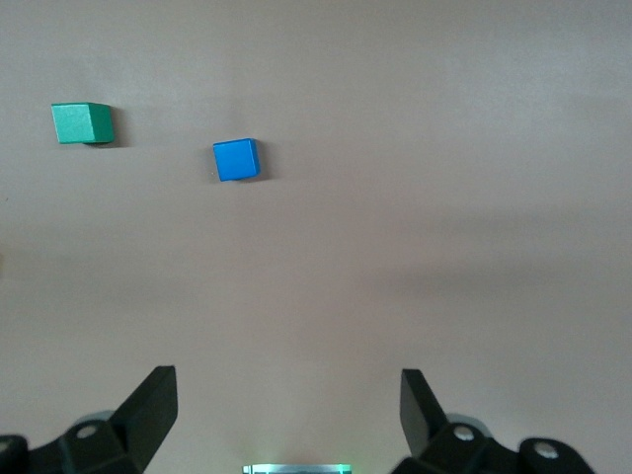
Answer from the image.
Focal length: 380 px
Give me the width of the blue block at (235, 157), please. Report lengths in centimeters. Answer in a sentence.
I'd say 5.4 centimetres.

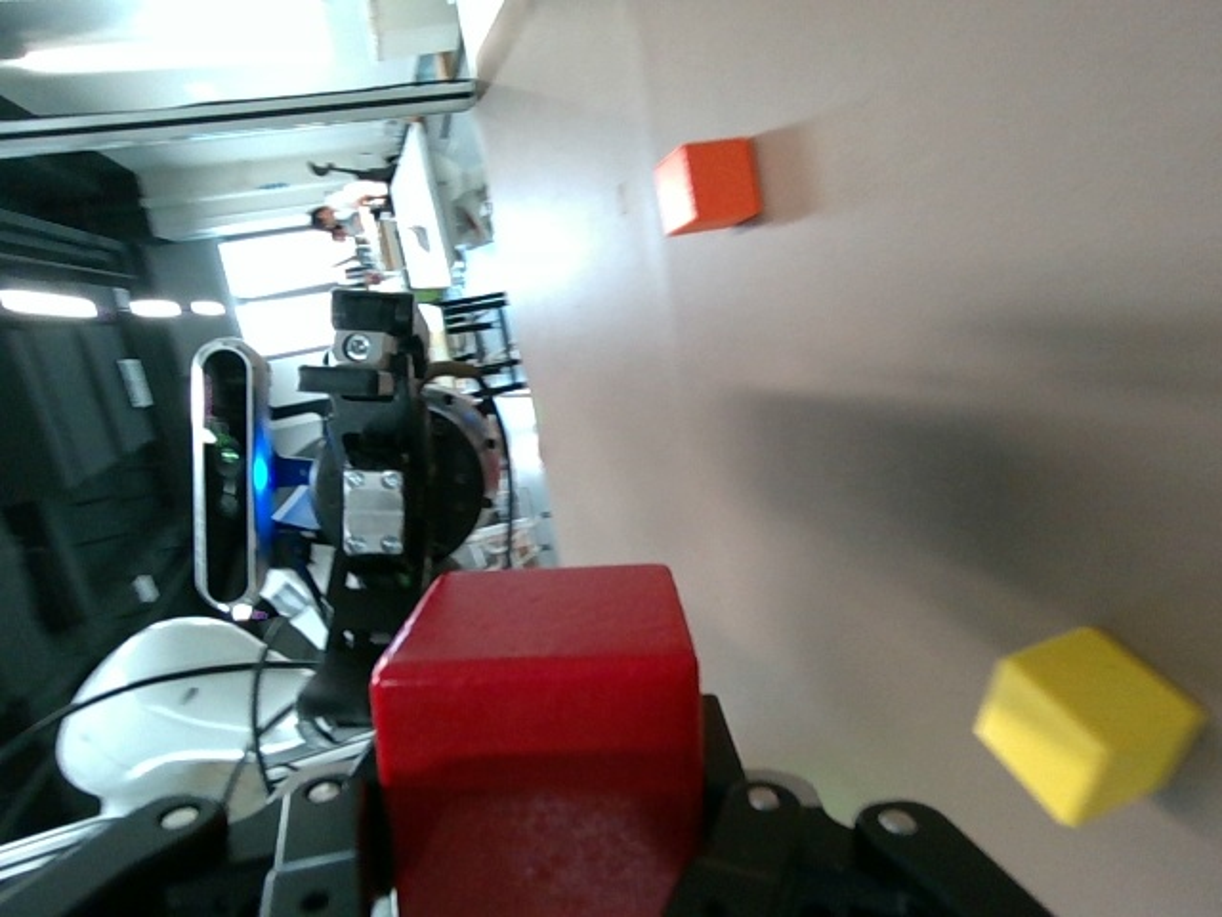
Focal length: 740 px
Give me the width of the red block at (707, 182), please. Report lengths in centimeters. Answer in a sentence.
I'd say 6.6 centimetres.

